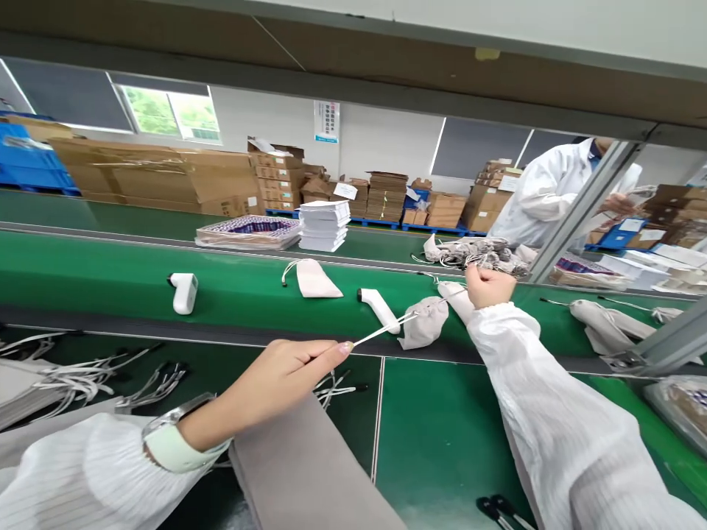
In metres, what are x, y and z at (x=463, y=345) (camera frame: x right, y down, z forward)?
(0.182, 0.176, 0.351)

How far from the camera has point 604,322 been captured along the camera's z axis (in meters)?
0.371

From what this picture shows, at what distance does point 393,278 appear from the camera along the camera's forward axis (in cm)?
64.1

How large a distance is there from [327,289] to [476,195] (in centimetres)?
274.1

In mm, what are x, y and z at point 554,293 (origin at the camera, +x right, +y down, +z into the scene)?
(542, 103, 537)

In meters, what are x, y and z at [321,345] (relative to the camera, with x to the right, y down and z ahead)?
(-0.026, 0.091, 0.201)

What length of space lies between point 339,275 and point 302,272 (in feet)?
0.473

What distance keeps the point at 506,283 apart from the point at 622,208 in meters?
0.673

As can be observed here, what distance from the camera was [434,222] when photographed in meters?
2.616

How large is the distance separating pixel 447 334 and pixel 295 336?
250 mm

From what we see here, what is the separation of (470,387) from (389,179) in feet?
9.077

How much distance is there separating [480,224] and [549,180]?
204.3cm

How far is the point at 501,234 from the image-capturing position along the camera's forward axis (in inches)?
35.01

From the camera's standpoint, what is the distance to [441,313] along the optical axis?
0.254 meters

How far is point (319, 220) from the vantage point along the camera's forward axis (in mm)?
657

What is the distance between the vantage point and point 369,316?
446 millimetres

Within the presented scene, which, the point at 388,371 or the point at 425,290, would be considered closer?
the point at 388,371

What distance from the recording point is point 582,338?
1.325 ft

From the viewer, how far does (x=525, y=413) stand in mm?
207
